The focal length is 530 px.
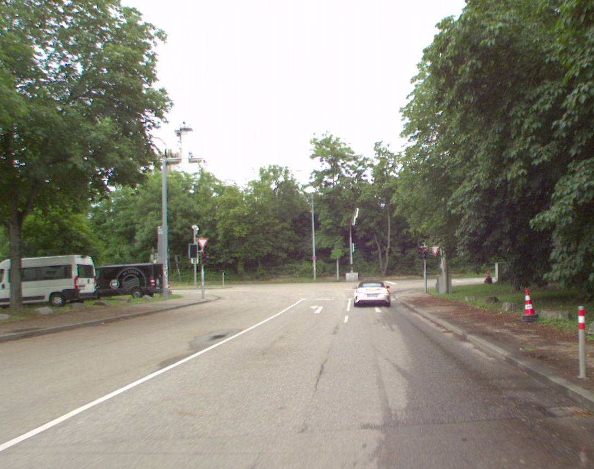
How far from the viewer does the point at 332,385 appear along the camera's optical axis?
7351 mm

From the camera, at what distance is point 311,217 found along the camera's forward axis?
6728 cm

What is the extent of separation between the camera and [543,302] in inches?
716

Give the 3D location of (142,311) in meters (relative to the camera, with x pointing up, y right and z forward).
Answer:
(-3.50, -6.80, 24.69)

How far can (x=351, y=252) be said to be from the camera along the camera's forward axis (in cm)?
6117

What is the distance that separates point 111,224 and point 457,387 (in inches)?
2621

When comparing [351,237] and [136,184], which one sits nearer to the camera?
[136,184]

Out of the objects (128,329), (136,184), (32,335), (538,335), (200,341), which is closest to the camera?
(538,335)

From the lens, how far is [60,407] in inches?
265

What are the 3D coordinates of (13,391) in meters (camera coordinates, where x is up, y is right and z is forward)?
(-2.21, -3.93, 7.89)

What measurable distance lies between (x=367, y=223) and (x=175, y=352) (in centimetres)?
5027

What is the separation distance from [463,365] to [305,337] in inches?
226

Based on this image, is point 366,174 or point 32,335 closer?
point 32,335

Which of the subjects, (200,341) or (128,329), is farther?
(128,329)

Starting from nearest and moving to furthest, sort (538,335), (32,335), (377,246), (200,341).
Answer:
(538,335), (200,341), (32,335), (377,246)

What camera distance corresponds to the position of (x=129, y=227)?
6671 cm

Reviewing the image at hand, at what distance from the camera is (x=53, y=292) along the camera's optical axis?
1042 inches

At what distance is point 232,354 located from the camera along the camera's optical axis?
36.2 ft

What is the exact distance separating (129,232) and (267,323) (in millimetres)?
55494

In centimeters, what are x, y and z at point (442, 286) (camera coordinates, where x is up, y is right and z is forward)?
(-328, 943, 3274)

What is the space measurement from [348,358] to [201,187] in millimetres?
54839

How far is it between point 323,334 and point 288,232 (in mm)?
48234

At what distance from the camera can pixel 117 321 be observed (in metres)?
21.5
